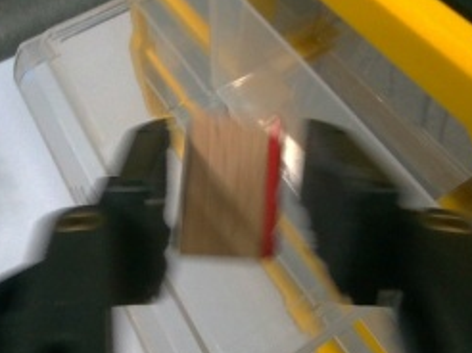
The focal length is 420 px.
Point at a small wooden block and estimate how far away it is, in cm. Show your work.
Location: (233, 150)
Edge pixels: (225, 255), (235, 121)
Span in the image = √((235 - 225)² + (255 - 121)²) = 134 px
True span ≈ 3.2 cm
Depth = focal length × true span / span in the image = 420 × 3.2 / 134 = 10.0 cm
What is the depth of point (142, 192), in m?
0.08
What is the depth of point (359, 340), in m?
0.25
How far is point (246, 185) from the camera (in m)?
0.10
